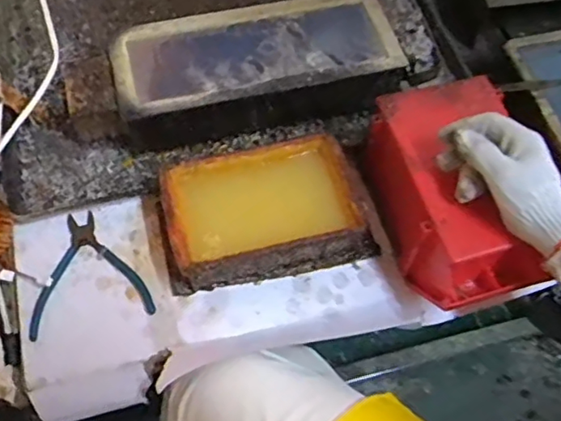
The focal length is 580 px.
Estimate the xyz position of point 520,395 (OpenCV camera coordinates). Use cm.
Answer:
(59.4, 45.8, 140.4)

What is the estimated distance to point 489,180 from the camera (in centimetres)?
51.6

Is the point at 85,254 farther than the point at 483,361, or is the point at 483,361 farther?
the point at 483,361

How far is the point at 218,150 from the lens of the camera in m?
0.727

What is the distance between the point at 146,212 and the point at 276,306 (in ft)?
0.632

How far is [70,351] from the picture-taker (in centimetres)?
59.0

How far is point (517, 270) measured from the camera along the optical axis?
560mm

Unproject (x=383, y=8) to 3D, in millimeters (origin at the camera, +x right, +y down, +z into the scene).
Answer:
(134, -262, 742)

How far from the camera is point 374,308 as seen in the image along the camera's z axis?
62.3 centimetres

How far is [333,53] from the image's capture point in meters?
0.708

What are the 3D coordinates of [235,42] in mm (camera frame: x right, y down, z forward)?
(-55, -207, 712)

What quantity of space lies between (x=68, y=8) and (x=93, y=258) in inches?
16.03

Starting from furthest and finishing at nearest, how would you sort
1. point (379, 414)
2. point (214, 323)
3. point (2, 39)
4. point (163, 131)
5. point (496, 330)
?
point (496, 330) → point (2, 39) → point (163, 131) → point (214, 323) → point (379, 414)

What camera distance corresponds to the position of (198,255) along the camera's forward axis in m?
0.808

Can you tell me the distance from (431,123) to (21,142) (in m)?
0.495

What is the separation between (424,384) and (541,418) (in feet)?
0.941

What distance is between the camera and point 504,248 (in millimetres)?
549

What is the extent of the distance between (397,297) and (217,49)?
14.40 inches

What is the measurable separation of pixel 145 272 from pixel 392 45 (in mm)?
405

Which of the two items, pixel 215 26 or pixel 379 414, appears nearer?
pixel 379 414

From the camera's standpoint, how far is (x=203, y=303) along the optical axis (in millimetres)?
625

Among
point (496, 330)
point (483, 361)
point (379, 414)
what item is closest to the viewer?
point (379, 414)
